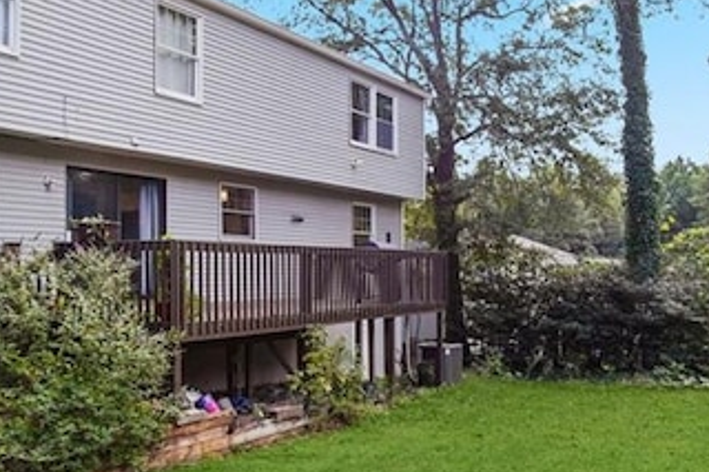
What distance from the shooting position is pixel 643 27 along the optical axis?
17866mm

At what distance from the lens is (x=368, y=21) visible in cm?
1942

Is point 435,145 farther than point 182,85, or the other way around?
point 435,145

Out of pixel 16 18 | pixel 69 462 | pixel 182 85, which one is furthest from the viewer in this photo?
pixel 182 85

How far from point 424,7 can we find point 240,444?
12.7 m

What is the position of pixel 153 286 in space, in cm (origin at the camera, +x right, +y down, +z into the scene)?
(-194, 52, 868)

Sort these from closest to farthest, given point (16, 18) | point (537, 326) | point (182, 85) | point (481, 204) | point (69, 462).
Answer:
point (69, 462), point (16, 18), point (182, 85), point (537, 326), point (481, 204)

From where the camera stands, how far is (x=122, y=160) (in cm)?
1123

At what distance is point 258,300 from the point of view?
992cm

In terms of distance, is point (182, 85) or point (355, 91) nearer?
point (182, 85)

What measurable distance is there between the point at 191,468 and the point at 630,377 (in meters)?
9.56

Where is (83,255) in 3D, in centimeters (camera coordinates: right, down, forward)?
(-248, 20, 829)

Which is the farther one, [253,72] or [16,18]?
[253,72]

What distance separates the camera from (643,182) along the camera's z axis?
17.2m

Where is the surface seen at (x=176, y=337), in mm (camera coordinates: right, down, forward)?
(-1668, 984, 8334)

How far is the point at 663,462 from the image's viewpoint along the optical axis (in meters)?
7.41

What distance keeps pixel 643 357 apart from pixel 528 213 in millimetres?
4738

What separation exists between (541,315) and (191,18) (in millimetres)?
8149

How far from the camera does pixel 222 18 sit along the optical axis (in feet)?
40.6

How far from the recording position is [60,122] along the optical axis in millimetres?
9942

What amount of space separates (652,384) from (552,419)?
4.73m

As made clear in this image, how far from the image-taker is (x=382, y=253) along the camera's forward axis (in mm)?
12694

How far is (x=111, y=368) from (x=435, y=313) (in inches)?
327
